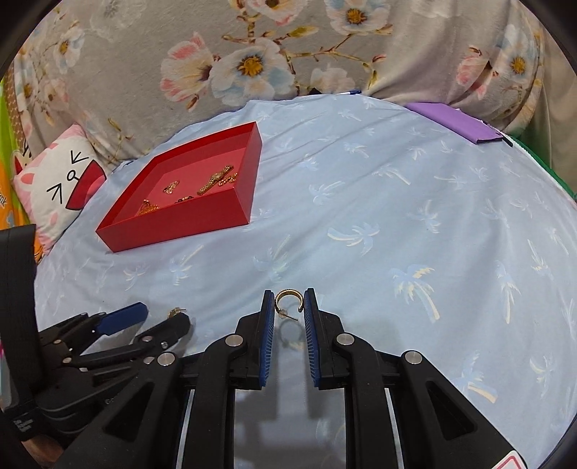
Q1. What's nearer the camera in this picture, the point at column 398, row 126 or the point at column 385, row 240?
A1. point at column 385, row 240

Q2. From where this photo was taken, how far away is the flowered blanket at column 252, row 54? Report lengths in centimetres. Just the number.
A2. 41.2

Q3. the depth at the point at column 368, row 370? Report lengths in centimetres. Just the number.
A3. 6.1

